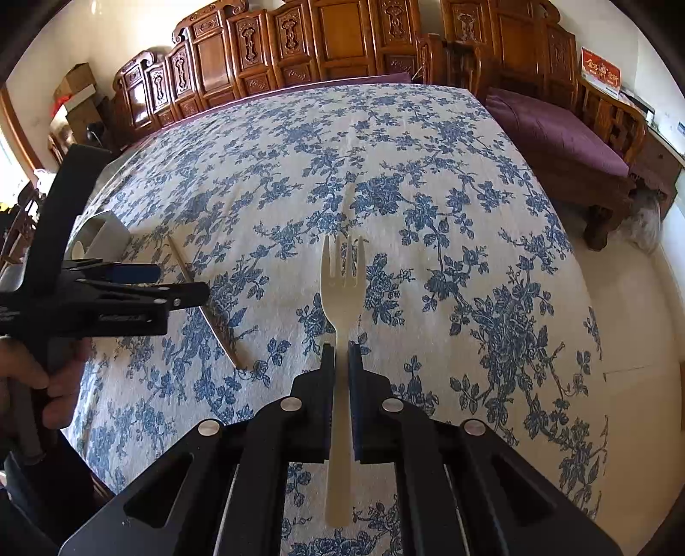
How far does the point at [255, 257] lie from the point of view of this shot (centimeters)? It's roughly 22.2 centimeters from the lens.
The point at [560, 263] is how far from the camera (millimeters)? It's roughly 172 millimeters from the lens.
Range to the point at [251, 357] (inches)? I'd estimate 6.8 inches.
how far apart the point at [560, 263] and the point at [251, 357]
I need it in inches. 10.5 inches or so.
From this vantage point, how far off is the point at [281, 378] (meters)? Around 0.162 meters.
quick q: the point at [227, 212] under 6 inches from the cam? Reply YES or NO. NO.
